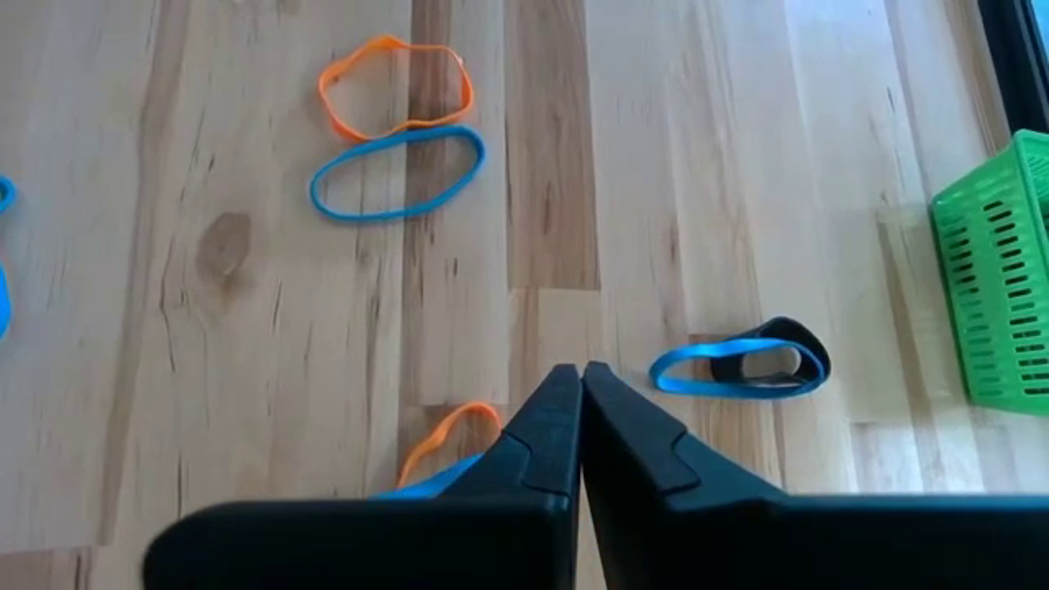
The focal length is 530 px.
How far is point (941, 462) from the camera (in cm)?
28.0
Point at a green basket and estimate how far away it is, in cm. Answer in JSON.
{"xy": [989, 218], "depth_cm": 28.4}
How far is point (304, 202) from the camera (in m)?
0.210
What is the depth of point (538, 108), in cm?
25.3
